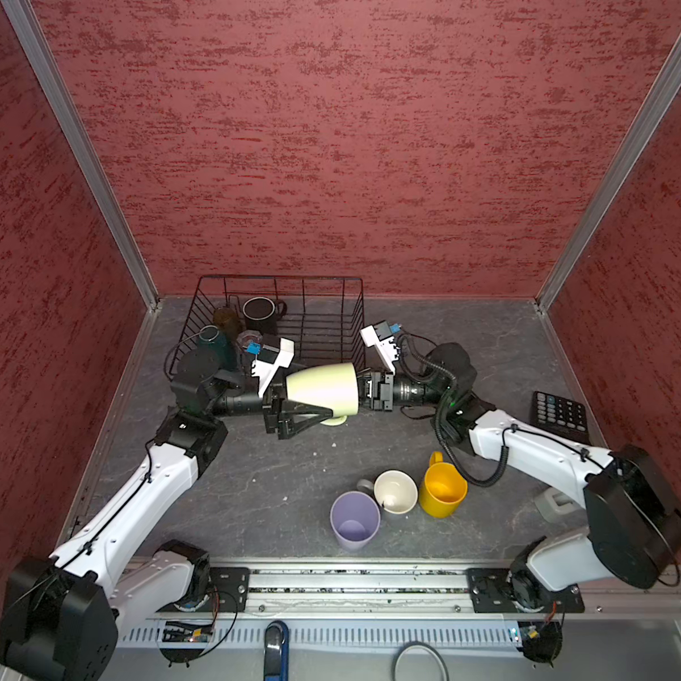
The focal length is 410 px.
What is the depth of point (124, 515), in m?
0.464
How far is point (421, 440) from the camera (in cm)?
95.3
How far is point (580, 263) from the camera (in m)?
1.118
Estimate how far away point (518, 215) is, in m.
1.057
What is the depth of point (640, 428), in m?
0.902
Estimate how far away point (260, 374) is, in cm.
61.2
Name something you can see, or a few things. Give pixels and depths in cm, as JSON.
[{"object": "teal mug white inside", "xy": [210, 339], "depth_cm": 95.7}, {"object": "black mug", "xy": [261, 313], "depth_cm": 104.3}, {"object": "black calculator", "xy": [567, 416], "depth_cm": 97.3}, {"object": "grey mug cream inside", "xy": [397, 490], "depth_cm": 85.9}, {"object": "lavender cup", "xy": [354, 518], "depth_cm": 83.1}]
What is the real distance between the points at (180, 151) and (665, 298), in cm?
107.5
